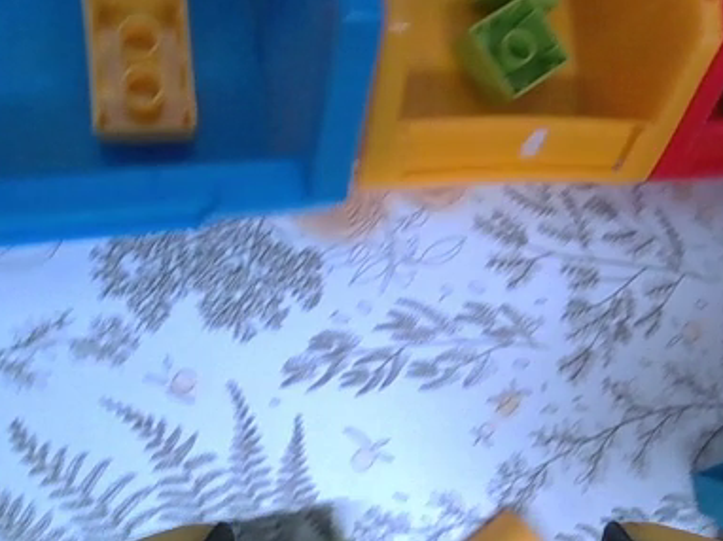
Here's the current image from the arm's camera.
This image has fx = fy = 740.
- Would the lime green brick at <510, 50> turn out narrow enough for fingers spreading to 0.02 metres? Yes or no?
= No.
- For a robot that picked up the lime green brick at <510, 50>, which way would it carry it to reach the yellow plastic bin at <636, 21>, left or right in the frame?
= right
